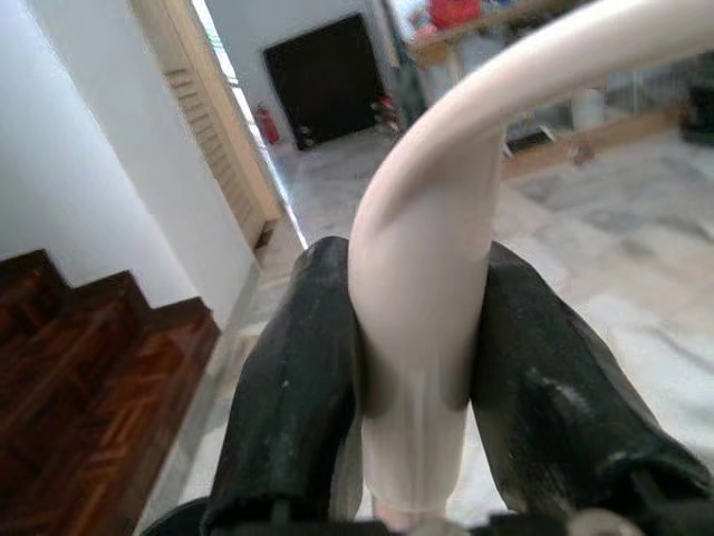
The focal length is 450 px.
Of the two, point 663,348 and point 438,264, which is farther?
point 663,348

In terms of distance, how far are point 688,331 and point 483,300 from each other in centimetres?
113.8

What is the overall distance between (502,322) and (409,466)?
0.038 meters

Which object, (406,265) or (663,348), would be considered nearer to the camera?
(406,265)

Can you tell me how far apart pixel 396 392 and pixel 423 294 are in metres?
0.021

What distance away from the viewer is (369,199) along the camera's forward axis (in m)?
0.060

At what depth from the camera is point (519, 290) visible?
0.069 meters

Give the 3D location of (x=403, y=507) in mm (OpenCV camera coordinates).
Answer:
(9, 53, 94)

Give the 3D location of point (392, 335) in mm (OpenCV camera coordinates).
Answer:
(5, 12, 66)

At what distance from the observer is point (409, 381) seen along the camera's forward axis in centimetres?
7.1

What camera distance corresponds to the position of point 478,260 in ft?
0.206

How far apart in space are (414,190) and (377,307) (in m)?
0.018

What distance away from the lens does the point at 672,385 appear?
88.7 cm

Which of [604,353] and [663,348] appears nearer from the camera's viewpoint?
[604,353]

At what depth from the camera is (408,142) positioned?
56 mm

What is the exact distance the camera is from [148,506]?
90.7 cm

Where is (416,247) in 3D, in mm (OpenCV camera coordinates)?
(8, -1, 59)

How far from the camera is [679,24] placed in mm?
61

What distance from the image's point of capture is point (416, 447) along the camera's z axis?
0.271 feet

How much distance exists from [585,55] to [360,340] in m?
0.049

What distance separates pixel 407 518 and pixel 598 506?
47mm
